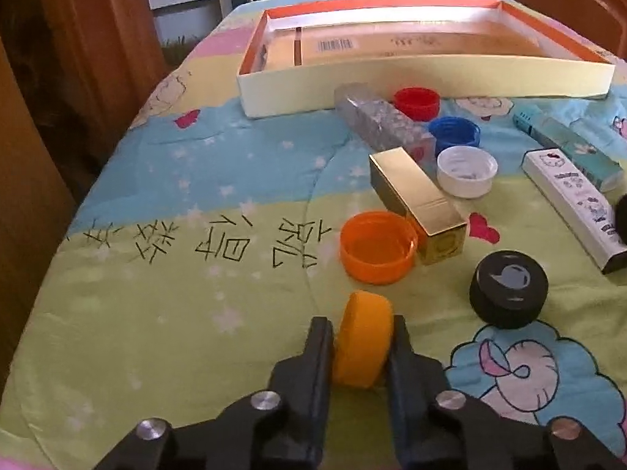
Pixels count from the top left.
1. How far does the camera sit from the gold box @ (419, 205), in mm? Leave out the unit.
152
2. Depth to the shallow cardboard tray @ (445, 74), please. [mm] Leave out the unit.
238
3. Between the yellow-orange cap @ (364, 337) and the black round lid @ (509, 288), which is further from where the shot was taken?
black round lid
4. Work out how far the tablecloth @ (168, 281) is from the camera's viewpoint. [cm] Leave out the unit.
14.6
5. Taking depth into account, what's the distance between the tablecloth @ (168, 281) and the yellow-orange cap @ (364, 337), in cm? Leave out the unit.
9.6
